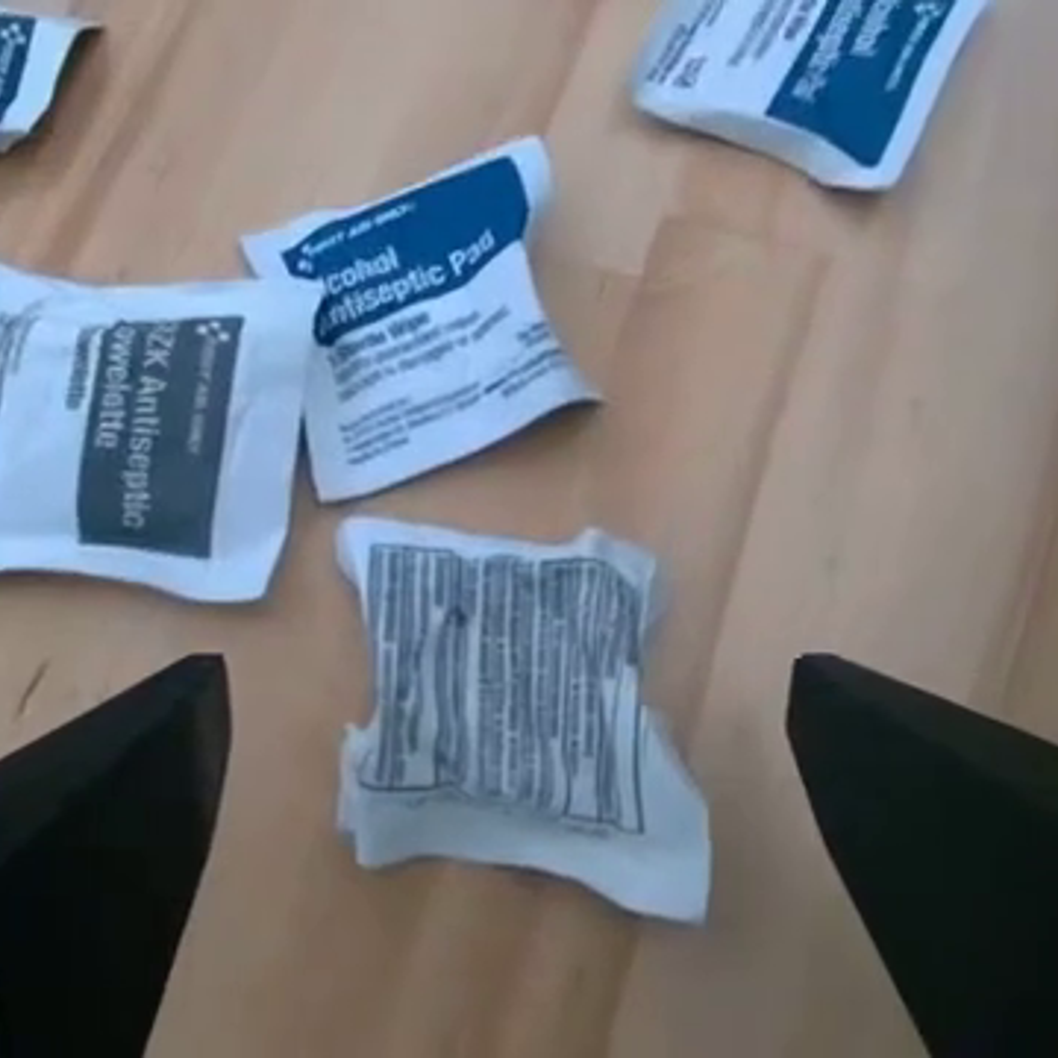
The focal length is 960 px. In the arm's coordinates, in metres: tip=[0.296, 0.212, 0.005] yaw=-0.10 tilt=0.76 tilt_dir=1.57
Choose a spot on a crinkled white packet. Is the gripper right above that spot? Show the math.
Crinkled white packet: at (501, 706)
Spot straight below the gripper: (523, 723)
Offset right in the image ≈ -0.002 m
Offset up in the image ≈ 0.002 m
Image right, in the arm's axes = (cos(yaw), sin(yaw)) = (cos(-0.10), sin(-0.10)) = (0.995, -0.100)
Image up, in the arm's axes = (-sin(yaw), cos(yaw)) = (0.100, 0.995)
Move = offset right · image right + offset up · image up = -0.002 · (0.995, -0.100) + 0.002 · (0.100, 0.995) = (-0.002, 0.002) m
Goal = tip + move = (0.296, 0.212) + (-0.002, 0.002) = (0.294, 0.214) m
Distance to move = √((-0.002)² + 0.002²) = 0.003 m
Lined up (within 0.02 m)? 0.003 < 0.02, so yes
